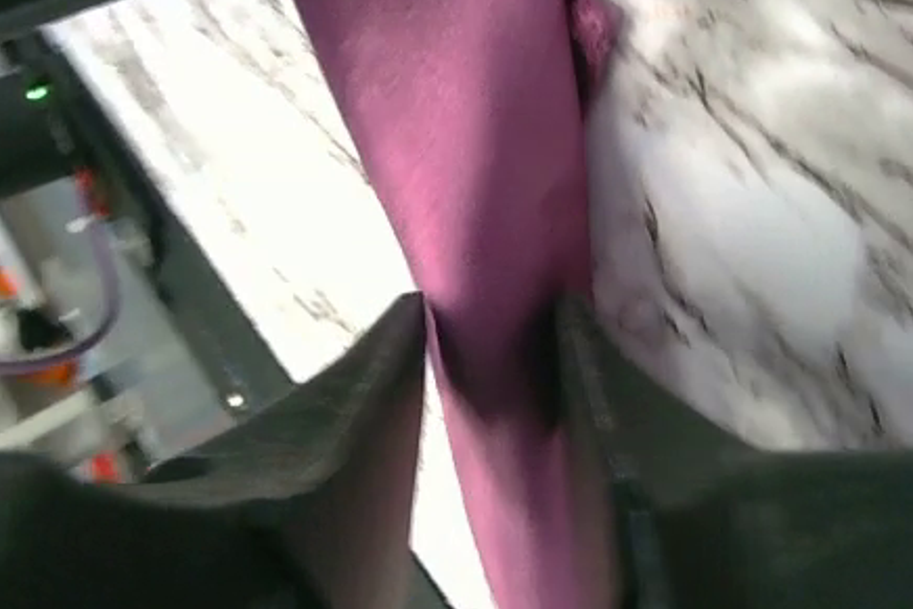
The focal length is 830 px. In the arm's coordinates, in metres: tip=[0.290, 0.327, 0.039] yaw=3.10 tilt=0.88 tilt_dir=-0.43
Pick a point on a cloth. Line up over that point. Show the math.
Cloth: at (438, 5)
Spot straight below the gripper: (587, 256)
Offset right in the image ≈ -0.012 m
Offset up in the image ≈ 0.055 m
Image right, in the arm's axes = (cos(yaw), sin(yaw)) = (cos(3.10), sin(3.10)) = (-0.999, 0.042)
Image up, in the arm's axes = (-sin(yaw), cos(yaw)) = (-0.042, -0.999)
Move = offset right * image right + offset up * image up = -0.012 * (-0.999, 0.042) + 0.055 * (-0.042, -0.999) = (0.010, -0.055) m
Goal = tip + move = (0.290, 0.327) + (0.010, -0.055) = (0.300, 0.272) m
Length of the move = sqrt(0.010^2 + (-0.055)^2) = 0.056 m
Lined up before the move (within 0.02 m)? 0.056 >= 0.02, so no
